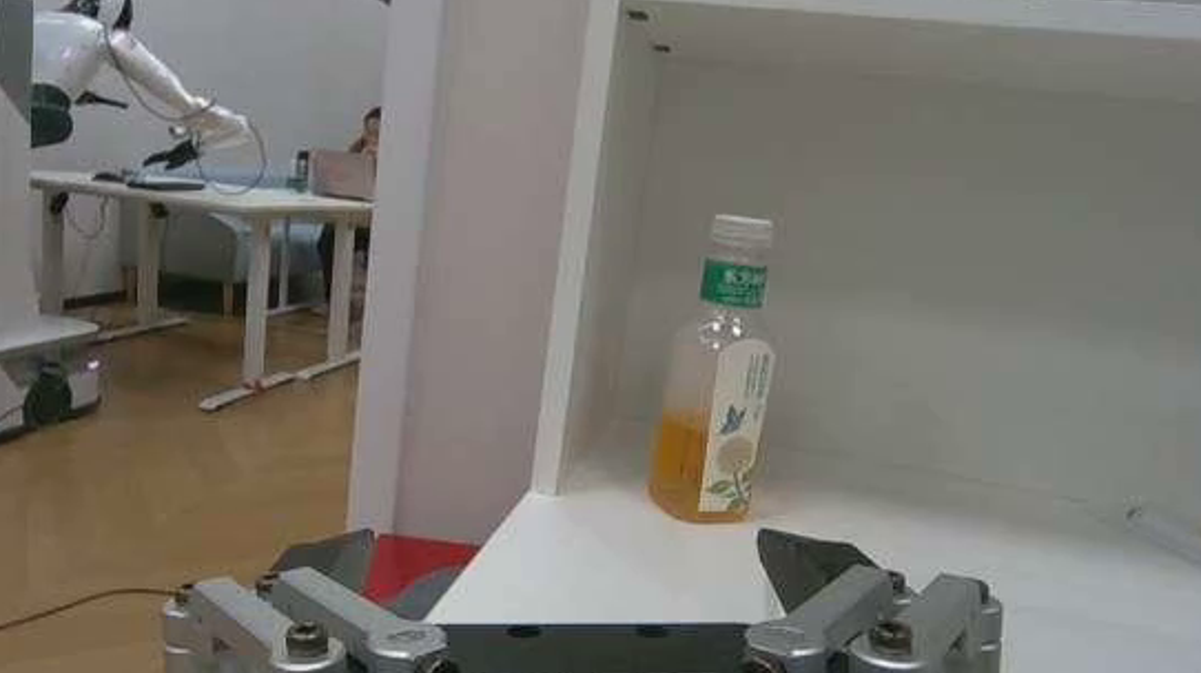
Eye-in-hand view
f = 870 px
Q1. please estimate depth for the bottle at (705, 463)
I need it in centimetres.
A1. 56.8

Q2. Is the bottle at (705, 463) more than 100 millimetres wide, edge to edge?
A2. Nope.

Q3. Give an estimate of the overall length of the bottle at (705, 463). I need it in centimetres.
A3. 20.1

